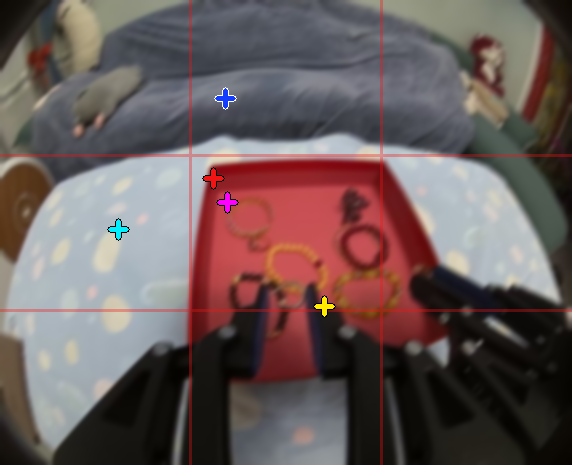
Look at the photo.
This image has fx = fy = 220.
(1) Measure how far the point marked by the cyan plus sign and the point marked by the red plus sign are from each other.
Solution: Somewhere around 166 millimeters.
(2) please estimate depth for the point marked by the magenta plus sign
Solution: The point marked by the magenta plus sign sits about 286 millimeters away.
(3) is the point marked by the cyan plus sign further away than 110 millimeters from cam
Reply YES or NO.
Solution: YES.
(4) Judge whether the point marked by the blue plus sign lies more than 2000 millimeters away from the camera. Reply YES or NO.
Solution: NO.
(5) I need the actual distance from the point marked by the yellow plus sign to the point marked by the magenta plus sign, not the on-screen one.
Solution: roughly 224 millimeters
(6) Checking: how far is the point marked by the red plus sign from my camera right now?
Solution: It's about 267 millimeters away.
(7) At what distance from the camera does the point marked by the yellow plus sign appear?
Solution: That's 98 millimeters.
